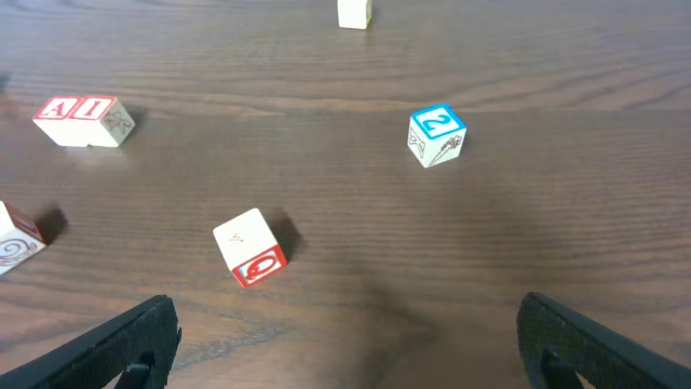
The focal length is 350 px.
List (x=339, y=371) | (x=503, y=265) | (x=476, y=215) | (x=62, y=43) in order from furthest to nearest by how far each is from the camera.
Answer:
(x=62, y=43) > (x=476, y=215) > (x=503, y=265) > (x=339, y=371)

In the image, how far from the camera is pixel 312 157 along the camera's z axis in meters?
0.276

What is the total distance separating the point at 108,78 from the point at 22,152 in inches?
4.25

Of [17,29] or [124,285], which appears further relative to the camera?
[17,29]

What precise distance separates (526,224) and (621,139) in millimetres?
116

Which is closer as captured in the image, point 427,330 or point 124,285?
point 427,330

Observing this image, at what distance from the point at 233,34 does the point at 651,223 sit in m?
0.415

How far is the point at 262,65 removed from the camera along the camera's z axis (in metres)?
0.354

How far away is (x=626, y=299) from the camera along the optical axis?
0.645ft

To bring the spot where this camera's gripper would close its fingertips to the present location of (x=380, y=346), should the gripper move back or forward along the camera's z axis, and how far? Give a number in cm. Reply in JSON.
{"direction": "forward", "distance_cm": 9.7}

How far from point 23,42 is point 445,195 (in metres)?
0.515

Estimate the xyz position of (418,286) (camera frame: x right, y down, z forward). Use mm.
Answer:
(46, 56, 210)

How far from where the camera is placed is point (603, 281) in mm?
204

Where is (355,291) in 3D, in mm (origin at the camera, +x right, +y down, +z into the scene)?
(8, 59, 211)

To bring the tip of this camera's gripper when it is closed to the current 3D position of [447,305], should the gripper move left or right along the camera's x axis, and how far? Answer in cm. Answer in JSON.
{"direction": "right", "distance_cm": 6.1}

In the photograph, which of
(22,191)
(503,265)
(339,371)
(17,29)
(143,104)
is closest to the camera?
(339,371)

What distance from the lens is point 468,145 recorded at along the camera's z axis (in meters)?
0.272

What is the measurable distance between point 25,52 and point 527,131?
540 mm

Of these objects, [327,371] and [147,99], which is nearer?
[327,371]

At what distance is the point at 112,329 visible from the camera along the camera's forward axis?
7.6 cm

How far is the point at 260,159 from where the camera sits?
0.913 ft

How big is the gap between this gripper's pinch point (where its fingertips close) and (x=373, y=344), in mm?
111

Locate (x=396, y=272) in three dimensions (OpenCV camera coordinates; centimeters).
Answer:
(3.3, 4.9, 21.6)

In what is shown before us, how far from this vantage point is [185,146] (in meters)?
0.293

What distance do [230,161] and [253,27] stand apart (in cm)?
20.3

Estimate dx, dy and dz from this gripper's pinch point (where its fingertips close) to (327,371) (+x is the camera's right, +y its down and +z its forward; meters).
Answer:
(-0.008, 0.060, 0.092)

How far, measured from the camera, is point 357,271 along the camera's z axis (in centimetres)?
21.8
